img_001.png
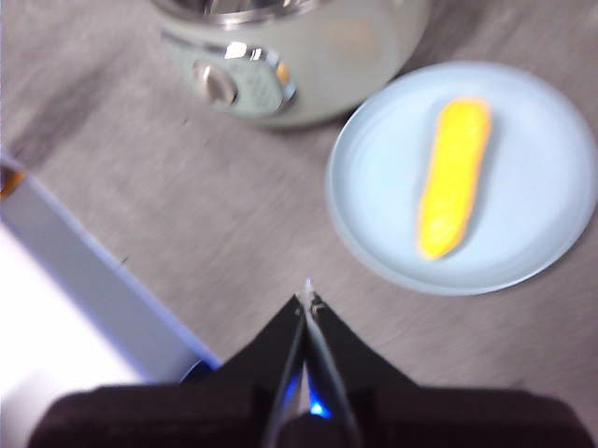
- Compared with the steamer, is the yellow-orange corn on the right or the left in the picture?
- right
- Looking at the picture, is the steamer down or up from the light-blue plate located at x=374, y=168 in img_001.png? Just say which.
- up
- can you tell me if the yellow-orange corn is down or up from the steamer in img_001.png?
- down
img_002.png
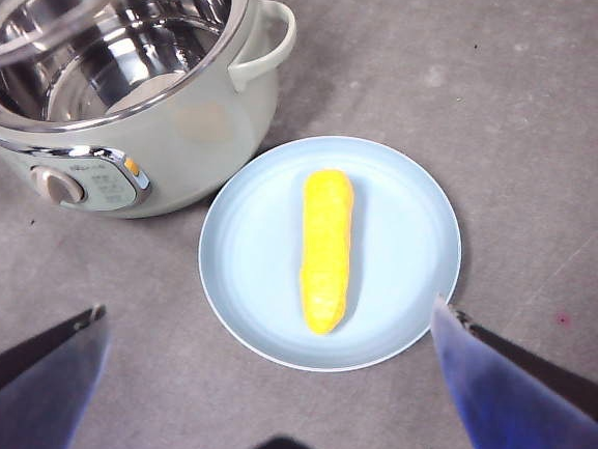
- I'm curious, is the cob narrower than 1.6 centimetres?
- no
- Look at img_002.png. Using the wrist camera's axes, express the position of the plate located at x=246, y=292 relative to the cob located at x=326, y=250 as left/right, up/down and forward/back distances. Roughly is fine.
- left: 6 centimetres / down: 4 centimetres / forward: 3 centimetres
